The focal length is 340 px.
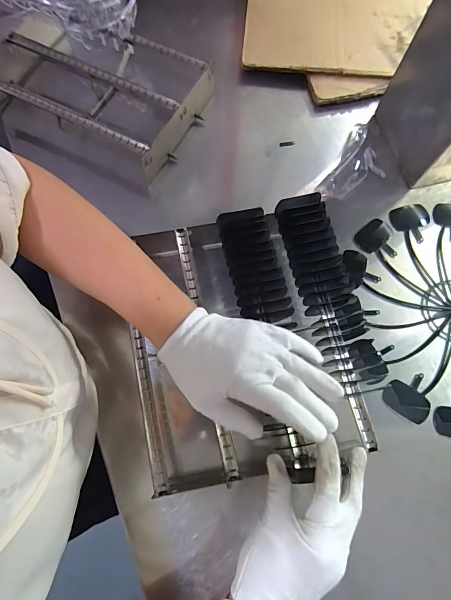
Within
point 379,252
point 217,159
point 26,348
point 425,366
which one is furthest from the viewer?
point 217,159

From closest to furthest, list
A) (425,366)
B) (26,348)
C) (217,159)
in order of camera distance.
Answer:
(26,348), (425,366), (217,159)

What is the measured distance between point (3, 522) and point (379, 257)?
517 millimetres

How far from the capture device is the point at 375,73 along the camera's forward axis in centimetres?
58.4

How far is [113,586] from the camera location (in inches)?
41.79

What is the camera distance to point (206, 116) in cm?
58.8

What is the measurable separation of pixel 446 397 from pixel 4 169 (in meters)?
0.553

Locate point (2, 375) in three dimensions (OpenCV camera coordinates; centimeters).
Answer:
(-15.7, 5.4, 23.5)

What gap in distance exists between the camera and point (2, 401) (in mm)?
243

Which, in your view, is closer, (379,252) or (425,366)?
(425,366)

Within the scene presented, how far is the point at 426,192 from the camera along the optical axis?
55.9 cm

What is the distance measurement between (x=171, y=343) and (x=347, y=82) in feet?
1.803

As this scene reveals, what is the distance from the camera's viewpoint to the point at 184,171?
1.853 ft

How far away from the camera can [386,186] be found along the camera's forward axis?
56.8 cm

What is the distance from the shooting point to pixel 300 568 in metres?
0.261

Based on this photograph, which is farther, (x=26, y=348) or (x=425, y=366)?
(x=425, y=366)

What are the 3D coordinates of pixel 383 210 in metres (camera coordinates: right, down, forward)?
(0.240, -0.136, 0.538)

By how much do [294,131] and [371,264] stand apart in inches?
9.99

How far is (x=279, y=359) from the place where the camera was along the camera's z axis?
302 mm

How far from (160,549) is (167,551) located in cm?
1.0

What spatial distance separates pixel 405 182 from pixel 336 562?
1.722 ft

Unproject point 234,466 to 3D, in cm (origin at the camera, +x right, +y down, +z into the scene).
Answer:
(0.9, 17.6, 35.8)

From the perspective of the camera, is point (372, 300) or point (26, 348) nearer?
point (26, 348)
